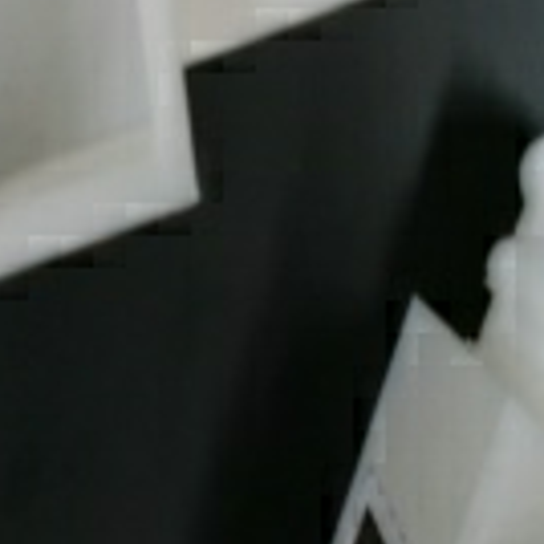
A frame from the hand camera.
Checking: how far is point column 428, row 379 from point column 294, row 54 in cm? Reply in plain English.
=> About 3.5 cm, straight-line.
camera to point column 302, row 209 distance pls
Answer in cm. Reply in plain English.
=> About 10.6 cm.
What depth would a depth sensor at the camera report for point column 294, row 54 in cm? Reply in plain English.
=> Somewhere near 10.2 cm.
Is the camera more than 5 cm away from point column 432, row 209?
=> yes
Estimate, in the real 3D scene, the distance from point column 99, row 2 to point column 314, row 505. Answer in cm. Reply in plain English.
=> It's about 5.9 cm.
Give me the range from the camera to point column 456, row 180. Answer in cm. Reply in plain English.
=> 11.0 cm from the camera.
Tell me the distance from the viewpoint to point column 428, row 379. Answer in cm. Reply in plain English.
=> Estimated at 9.9 cm.
